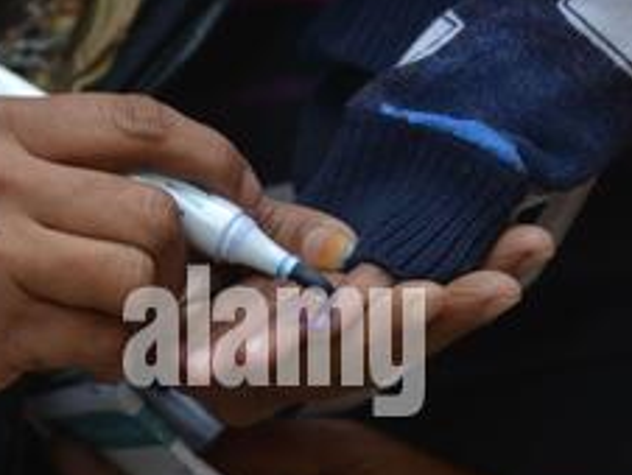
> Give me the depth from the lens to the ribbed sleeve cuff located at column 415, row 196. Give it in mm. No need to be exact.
Around 883 millimeters
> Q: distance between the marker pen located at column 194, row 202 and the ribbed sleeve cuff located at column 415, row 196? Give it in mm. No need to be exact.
Around 60 millimeters
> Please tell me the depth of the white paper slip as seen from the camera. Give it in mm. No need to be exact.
Around 986 millimeters
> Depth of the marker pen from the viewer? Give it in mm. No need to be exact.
Around 888 millimeters
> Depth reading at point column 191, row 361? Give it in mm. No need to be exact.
Around 869 millimeters
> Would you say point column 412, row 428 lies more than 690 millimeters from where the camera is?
Yep
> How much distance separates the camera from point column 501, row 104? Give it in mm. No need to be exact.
Around 882 millimeters
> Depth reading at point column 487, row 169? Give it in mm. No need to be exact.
Around 874 millimeters
